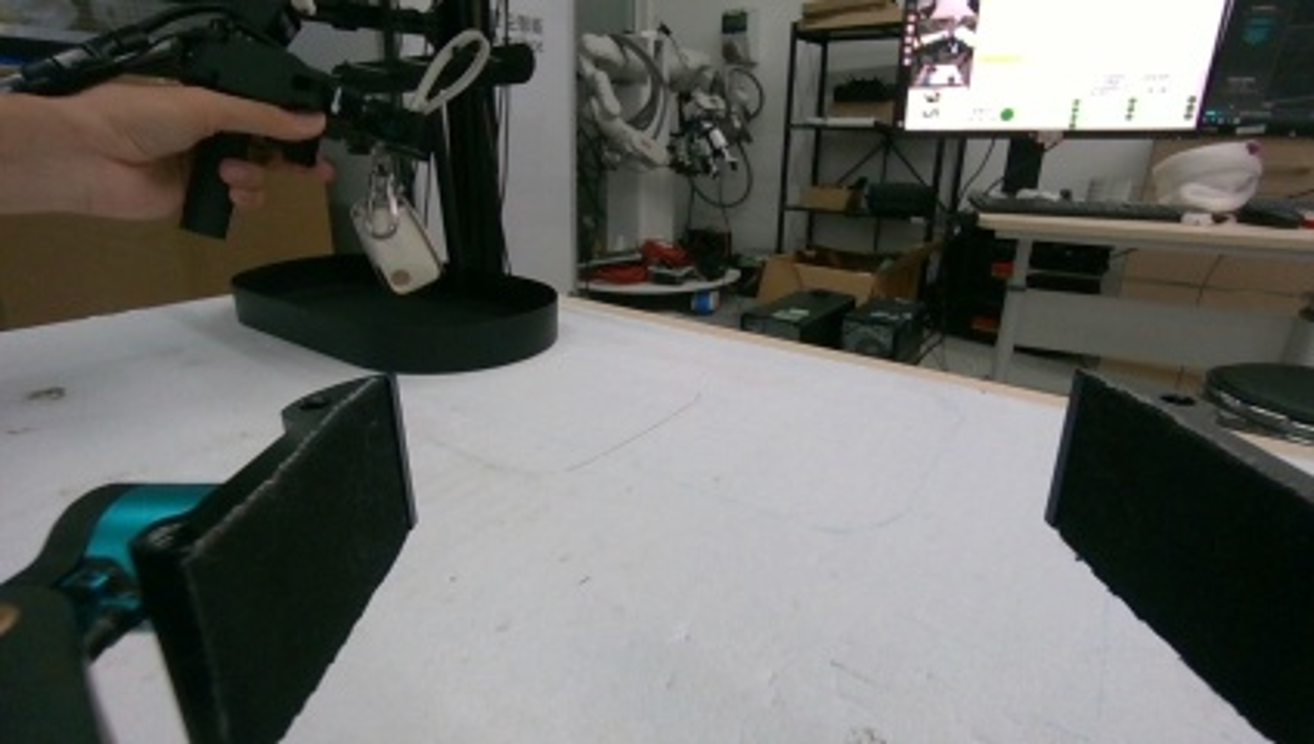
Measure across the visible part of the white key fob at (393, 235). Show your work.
Actual span ≈ 7.0 cm
Edge pixels: (369, 186), (419, 289)
Span in pixels = √((419 - 369)² + (289 - 186)²) = 114 px
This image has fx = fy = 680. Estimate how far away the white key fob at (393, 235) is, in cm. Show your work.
Distance from the camera = focal length × actual span / span in pixels = 680 × 7.0 / 114 = 41.8 cm
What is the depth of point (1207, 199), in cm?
135.9
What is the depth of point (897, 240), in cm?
307.5
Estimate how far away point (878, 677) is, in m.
0.189
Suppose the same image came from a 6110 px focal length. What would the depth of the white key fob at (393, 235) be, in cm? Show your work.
Distance from the camera = focal length × actual span / span in pixels = 6110 × 7.0 / 114 = 375.2 cm
